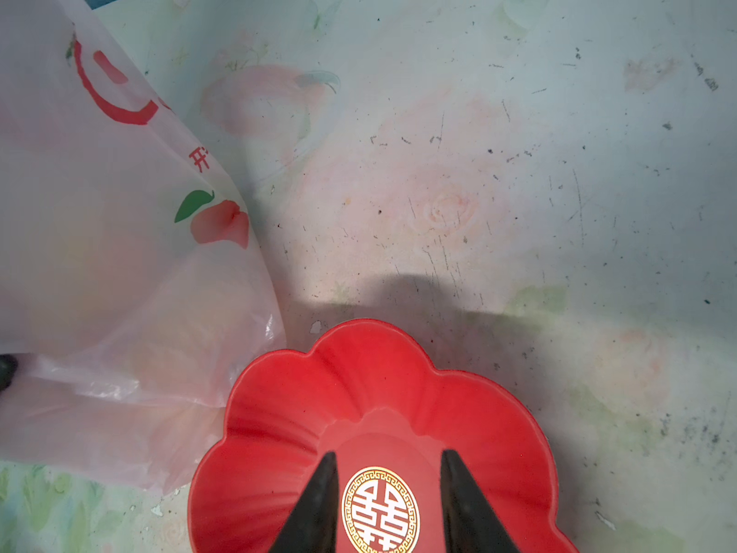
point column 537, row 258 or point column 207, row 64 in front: point column 537, row 258
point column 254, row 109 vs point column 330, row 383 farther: point column 254, row 109
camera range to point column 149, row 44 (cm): 43.7
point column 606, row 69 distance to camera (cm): 21.4
